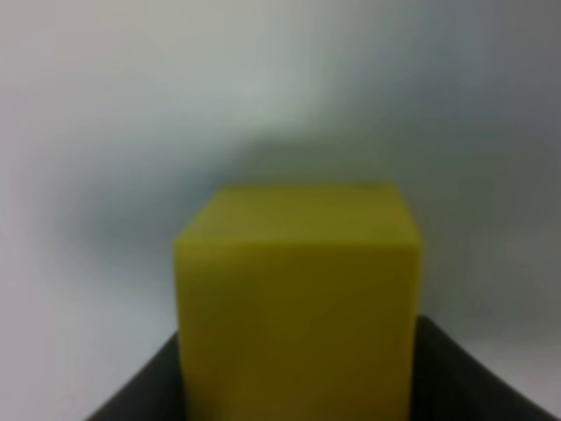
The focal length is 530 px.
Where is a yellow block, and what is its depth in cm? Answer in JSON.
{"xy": [299, 298], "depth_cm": 9.7}
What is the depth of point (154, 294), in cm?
14.2
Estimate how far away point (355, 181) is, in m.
0.13
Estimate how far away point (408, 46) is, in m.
0.11
